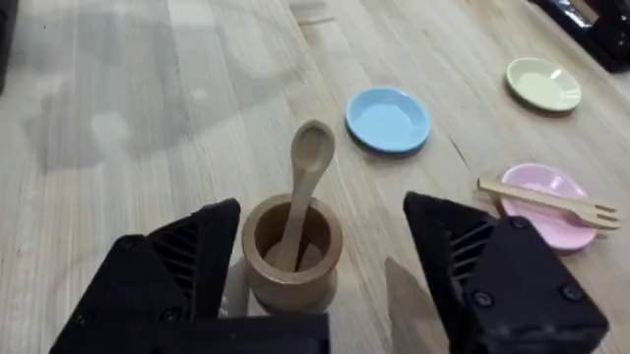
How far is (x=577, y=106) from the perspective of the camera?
0.383 m

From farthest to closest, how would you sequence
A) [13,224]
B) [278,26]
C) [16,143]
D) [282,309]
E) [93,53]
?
[278,26]
[93,53]
[16,143]
[13,224]
[282,309]

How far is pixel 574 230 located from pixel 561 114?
14.7 cm

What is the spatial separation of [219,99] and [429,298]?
0.247 meters

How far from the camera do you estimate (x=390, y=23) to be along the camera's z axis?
0.434 m

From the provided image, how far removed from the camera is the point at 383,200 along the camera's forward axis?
29.3cm

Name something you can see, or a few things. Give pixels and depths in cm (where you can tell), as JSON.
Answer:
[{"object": "pink plate", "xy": [548, 208], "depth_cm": 28.7}, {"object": "spoon", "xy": [303, 187]}, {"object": "container", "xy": [292, 252], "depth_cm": 22.6}]

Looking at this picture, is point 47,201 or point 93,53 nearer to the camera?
point 47,201

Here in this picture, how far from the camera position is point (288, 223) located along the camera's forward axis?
8.81 inches

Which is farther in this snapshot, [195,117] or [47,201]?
[195,117]

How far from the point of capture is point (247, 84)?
1.157ft

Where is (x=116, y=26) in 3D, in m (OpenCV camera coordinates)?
(-0.215, -0.155, 0.382)

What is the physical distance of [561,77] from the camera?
39.2cm

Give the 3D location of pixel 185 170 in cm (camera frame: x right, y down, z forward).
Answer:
(-10.8, -0.1, 29.0)

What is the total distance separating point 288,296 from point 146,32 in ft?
1.066

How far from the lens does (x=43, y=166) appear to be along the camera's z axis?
0.917ft

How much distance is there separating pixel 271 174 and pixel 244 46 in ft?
0.548

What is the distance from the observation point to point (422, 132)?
12.90 inches
